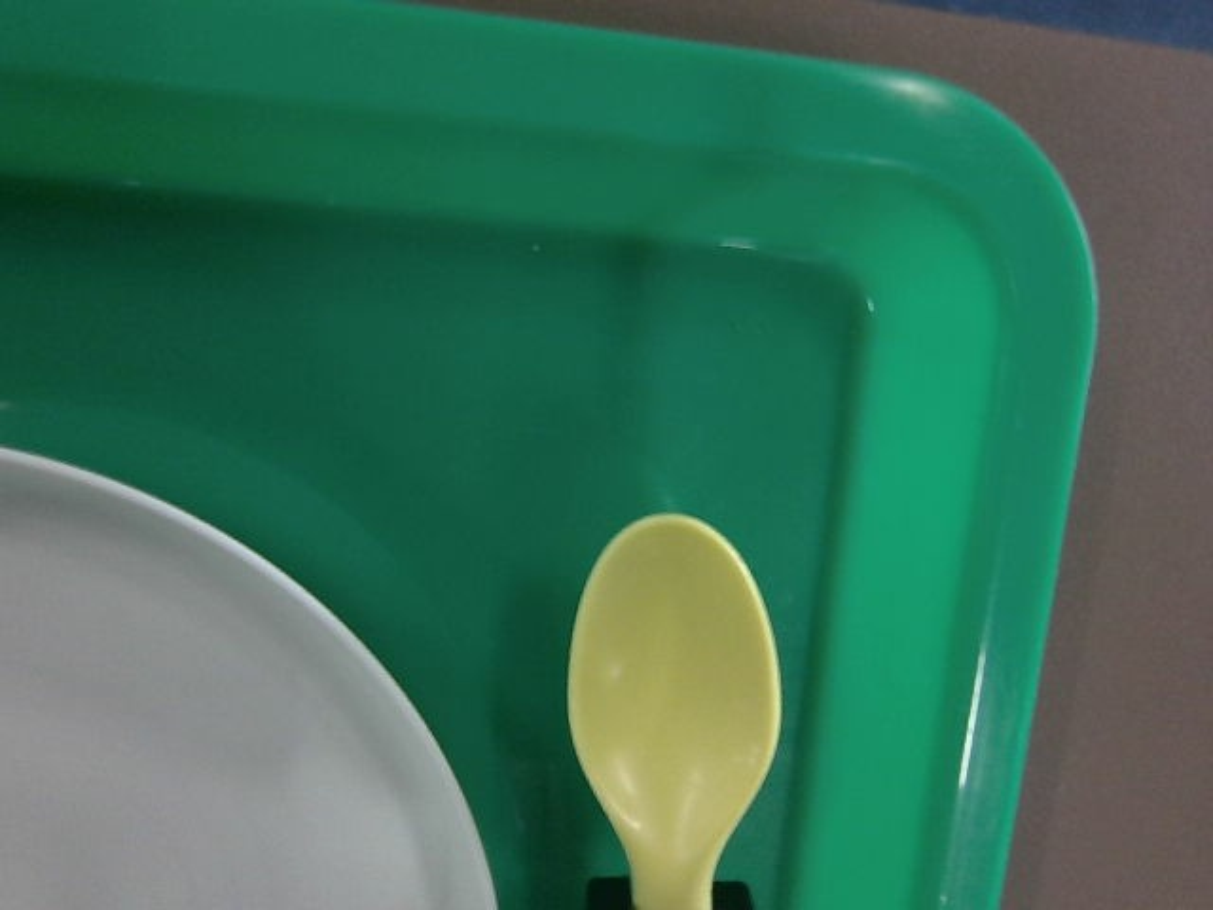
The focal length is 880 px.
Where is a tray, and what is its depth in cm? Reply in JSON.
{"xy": [427, 294], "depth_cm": 16.0}
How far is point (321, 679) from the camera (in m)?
0.164
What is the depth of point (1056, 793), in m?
0.189
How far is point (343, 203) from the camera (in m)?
0.156
